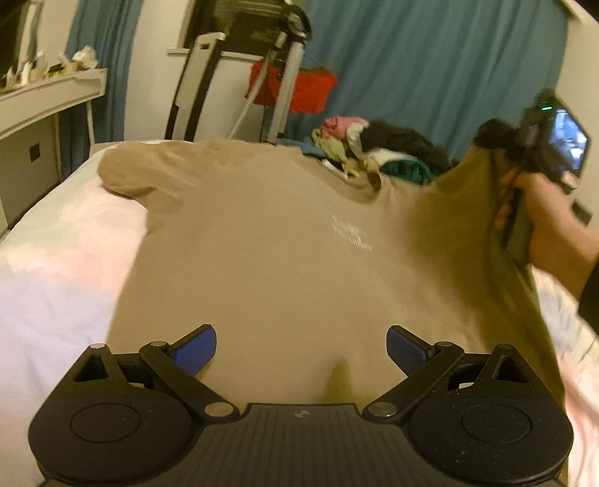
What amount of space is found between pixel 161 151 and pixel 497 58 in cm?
186.8

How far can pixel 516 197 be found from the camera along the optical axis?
0.728 ft

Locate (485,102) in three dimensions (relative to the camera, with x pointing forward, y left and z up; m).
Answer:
(1.243, -1.114, 0.962)

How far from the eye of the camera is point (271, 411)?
0.06 metres

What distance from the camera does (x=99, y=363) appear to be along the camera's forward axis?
0.240 ft

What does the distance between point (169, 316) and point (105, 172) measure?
22.9cm

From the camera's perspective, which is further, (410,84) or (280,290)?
(410,84)

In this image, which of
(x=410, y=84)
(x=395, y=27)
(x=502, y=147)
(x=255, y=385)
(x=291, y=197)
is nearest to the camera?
(x=255, y=385)

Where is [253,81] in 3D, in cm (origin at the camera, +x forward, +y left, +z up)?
(97.5, 20.1, 73.5)

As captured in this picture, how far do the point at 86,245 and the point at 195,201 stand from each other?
14.0 centimetres

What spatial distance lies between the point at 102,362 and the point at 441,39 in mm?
1766

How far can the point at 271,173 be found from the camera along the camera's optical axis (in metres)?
0.41

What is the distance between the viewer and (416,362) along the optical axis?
0.10 metres

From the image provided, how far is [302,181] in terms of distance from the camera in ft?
1.36

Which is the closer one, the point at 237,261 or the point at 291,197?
the point at 237,261

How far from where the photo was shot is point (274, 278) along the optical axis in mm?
258

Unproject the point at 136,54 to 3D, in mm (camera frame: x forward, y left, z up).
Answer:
(1040, 927, 1151)

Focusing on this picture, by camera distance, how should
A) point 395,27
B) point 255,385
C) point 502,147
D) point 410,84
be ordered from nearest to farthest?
point 255,385, point 502,147, point 395,27, point 410,84

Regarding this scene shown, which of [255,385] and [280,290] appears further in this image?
[280,290]

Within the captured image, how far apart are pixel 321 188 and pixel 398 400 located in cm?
38.4

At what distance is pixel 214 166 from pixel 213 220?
0.14 m

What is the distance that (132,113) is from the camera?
1258mm

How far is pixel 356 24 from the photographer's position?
3.332 ft
